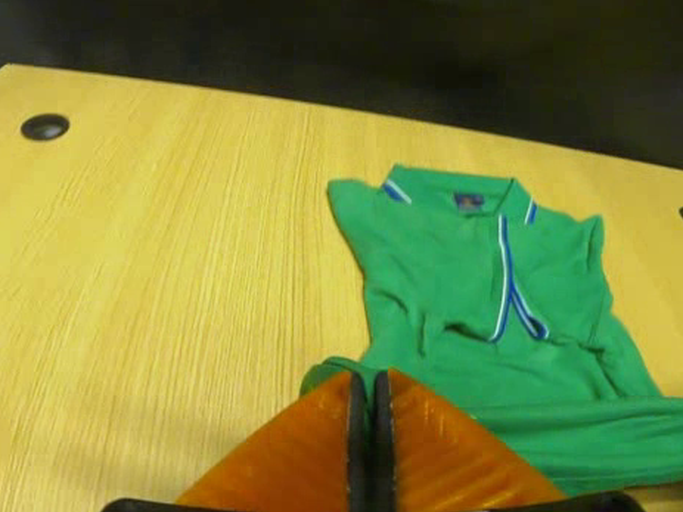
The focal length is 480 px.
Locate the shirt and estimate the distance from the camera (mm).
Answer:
(505, 315), 352 mm

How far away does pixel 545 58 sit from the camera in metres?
0.50

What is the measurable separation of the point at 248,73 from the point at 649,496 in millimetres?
624

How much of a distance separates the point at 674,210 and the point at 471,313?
426mm

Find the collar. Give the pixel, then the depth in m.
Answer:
(469, 202), 0.454 m

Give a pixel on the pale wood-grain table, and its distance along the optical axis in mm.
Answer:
(40, 357), 264 mm

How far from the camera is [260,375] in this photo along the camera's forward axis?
29.7cm

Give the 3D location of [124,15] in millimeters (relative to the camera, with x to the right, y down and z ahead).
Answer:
(-265, -314, 450)

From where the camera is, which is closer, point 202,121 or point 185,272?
point 185,272

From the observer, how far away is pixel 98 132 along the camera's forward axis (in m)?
0.44

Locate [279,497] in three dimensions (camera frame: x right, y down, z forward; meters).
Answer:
(-0.014, 0.061, 0.091)

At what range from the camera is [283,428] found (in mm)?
120

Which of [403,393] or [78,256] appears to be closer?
[403,393]

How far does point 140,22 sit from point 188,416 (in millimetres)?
486

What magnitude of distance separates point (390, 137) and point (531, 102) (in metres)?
0.20

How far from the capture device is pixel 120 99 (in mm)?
486

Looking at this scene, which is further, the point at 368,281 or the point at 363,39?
the point at 363,39

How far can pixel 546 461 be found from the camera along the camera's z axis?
238 mm

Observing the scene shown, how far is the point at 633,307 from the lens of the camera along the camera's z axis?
15.24 inches

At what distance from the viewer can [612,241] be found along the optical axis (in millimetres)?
456
